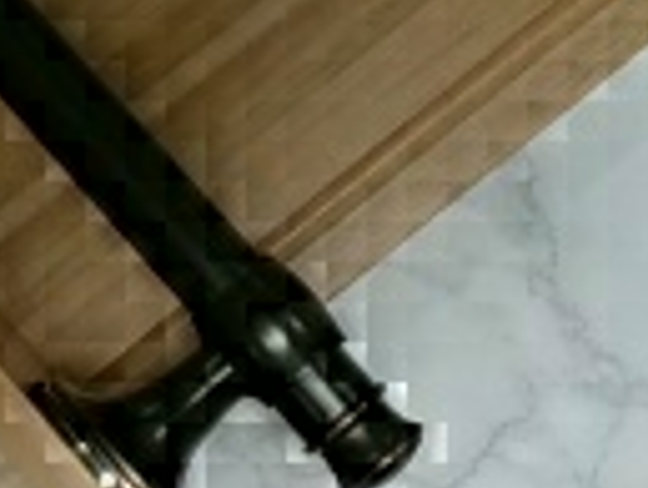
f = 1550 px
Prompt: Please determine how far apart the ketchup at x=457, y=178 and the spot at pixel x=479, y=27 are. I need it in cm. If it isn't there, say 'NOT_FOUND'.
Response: NOT_FOUND

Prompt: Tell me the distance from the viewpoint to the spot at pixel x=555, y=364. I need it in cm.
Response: The estimated depth of the spot at pixel x=555, y=364 from the camera is 44.0 cm.

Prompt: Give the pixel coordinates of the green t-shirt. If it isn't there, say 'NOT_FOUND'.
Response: NOT_FOUND

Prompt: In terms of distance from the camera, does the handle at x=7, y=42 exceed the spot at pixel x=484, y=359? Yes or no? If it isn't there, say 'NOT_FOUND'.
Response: No

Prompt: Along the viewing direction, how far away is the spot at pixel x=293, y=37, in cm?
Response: The estimated depth of the spot at pixel x=293, y=37 from the camera is 44.1 cm.

